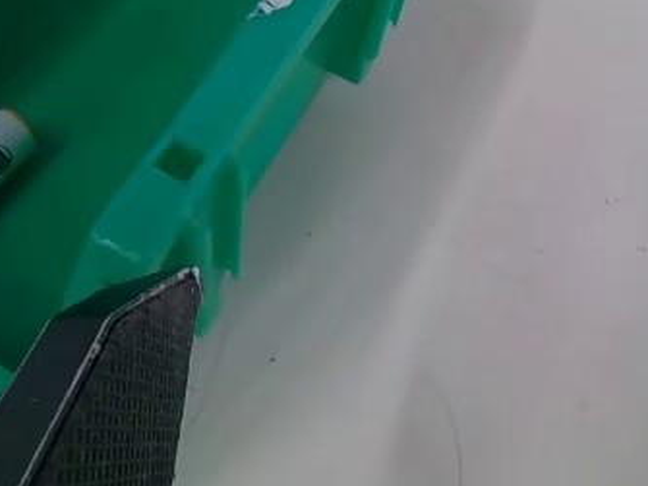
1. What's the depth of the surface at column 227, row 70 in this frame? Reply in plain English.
It's 0.142 meters away.
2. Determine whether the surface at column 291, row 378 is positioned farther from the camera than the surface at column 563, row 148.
no
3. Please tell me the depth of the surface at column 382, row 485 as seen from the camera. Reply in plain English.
It's roughly 0.189 meters from the lens.
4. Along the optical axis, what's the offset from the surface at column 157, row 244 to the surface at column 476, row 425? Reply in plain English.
0.082 meters farther.
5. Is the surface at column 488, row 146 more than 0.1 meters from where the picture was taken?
yes
